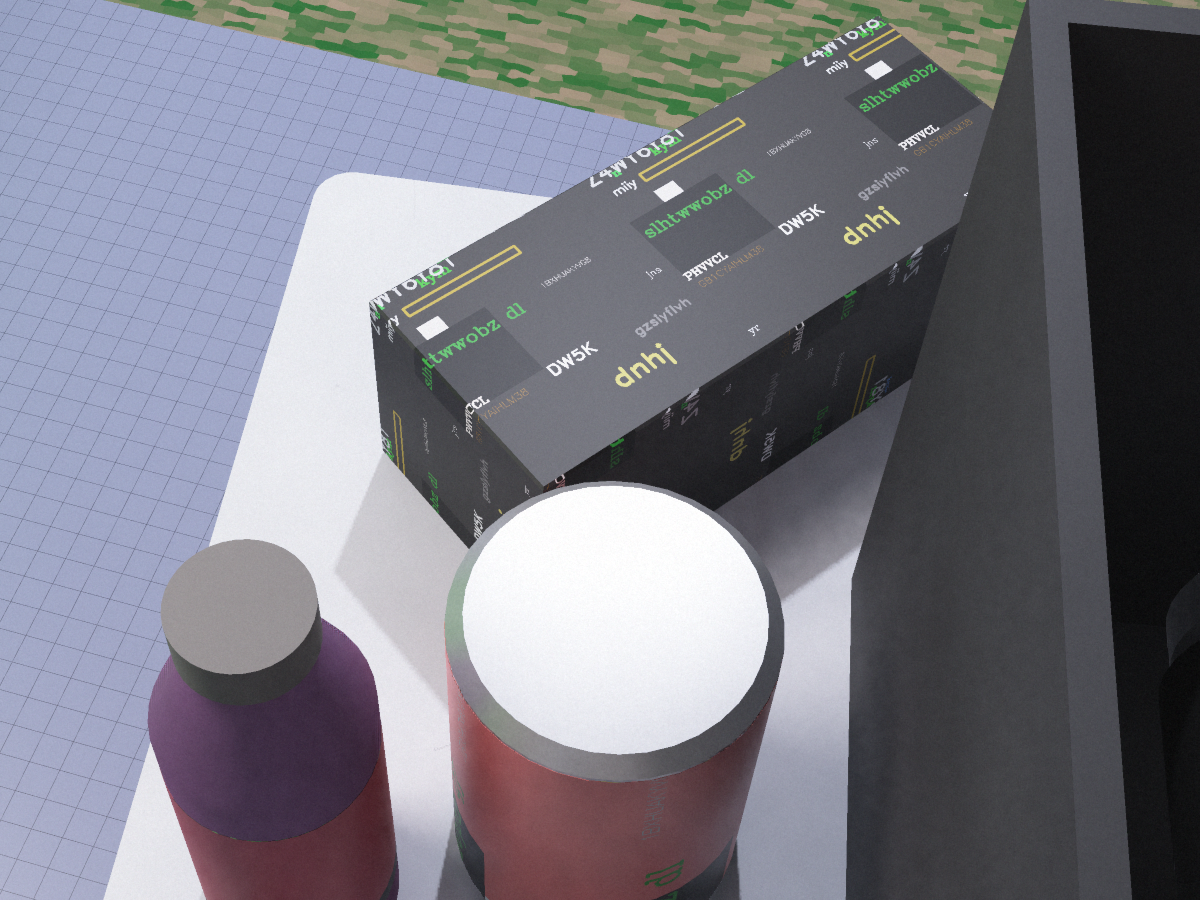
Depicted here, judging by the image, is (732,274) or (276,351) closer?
(732,274)

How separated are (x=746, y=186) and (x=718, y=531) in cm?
14.5

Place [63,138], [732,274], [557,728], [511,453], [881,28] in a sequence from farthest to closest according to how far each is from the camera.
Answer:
[63,138], [881,28], [732,274], [511,453], [557,728]

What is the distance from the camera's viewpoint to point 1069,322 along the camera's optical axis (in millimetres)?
311

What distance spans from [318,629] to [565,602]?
0.199ft

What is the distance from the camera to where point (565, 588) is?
405mm

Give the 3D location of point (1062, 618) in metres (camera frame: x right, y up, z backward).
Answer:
(0.069, -0.025, -0.279)

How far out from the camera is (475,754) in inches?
16.08

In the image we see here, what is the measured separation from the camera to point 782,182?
0.527 metres

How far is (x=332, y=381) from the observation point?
0.569 m

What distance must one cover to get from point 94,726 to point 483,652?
0.516 ft

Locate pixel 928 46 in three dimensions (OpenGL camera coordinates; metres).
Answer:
(0.296, 0.364, -1.681)

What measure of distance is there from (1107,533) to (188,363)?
27.6cm

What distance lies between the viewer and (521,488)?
0.476m

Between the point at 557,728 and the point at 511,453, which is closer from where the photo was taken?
the point at 557,728

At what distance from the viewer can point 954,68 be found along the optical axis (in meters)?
1.667

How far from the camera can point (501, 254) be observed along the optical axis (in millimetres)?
507
